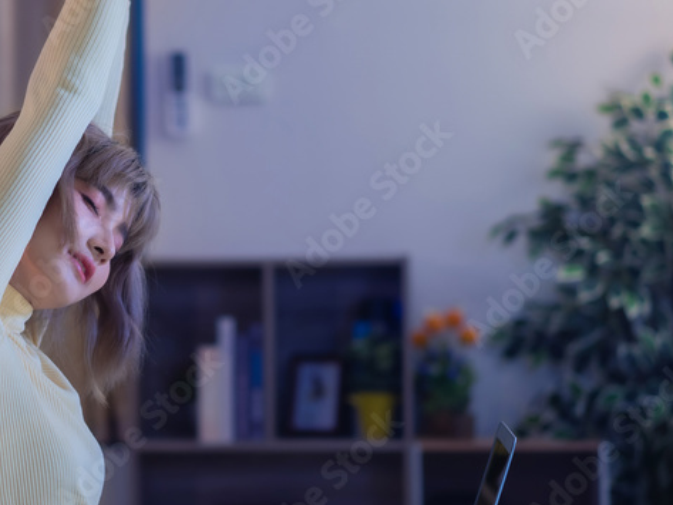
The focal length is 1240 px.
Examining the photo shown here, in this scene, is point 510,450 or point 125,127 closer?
point 510,450

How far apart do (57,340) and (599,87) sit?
2055 mm

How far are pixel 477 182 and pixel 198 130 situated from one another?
0.77 metres

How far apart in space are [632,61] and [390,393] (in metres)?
1.12

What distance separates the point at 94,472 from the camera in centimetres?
150

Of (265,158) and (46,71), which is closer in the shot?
(46,71)

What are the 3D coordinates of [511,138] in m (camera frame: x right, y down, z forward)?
(0.47, -0.31, 3.41)

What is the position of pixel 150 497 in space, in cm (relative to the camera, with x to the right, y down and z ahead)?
(-50, 66, 329)

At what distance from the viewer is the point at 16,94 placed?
3.32 m

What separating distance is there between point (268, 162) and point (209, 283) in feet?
1.22

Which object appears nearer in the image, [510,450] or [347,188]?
[510,450]

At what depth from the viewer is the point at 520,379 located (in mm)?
3377

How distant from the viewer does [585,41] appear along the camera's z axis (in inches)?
134

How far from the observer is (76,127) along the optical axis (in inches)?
51.4

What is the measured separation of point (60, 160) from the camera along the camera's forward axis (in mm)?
1291

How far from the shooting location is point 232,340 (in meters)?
3.10

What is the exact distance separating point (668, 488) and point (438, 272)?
79 cm

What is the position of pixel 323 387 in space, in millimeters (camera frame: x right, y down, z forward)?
(-34, 347, 3195)

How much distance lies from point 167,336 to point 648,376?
1.23 metres

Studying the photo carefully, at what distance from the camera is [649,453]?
10.2 feet

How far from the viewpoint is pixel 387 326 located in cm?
320
